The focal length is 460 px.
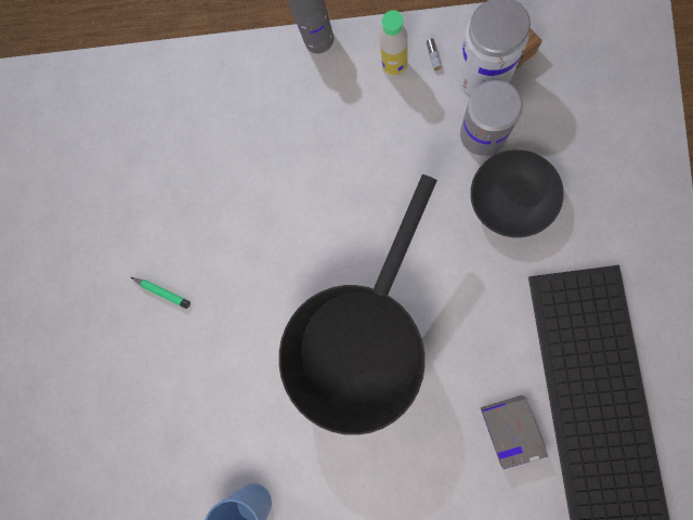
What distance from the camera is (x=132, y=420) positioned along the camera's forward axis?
0.772m

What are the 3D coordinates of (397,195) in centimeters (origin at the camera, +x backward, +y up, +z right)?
(-75.2, 10.6, 8.4)

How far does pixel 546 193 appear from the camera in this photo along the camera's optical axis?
27.88 inches

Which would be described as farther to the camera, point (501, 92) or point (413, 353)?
point (413, 353)

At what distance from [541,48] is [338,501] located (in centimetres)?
79.1

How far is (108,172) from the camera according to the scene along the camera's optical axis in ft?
2.710

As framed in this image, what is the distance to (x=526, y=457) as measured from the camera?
26.01 inches

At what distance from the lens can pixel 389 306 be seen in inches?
28.78

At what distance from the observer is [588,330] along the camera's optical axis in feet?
2.218

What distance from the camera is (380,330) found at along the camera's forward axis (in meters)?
0.729

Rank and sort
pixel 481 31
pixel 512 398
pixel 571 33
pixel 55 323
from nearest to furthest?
pixel 481 31 → pixel 512 398 → pixel 571 33 → pixel 55 323

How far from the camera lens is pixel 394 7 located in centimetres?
149.0

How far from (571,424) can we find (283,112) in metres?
0.670

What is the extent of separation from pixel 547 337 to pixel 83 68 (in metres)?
0.935

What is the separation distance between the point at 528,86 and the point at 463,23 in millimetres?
153

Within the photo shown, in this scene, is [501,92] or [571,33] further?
[571,33]

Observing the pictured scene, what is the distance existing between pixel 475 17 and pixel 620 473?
66.9 centimetres

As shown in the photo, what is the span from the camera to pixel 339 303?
2.435 ft

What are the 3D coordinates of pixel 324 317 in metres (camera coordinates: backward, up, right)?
(-0.743, -0.094, -0.036)

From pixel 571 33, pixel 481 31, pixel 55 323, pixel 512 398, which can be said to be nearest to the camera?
pixel 481 31

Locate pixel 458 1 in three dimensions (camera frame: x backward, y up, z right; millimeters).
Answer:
(-1463, 823, 357)

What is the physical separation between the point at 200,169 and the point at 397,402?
0.511 metres
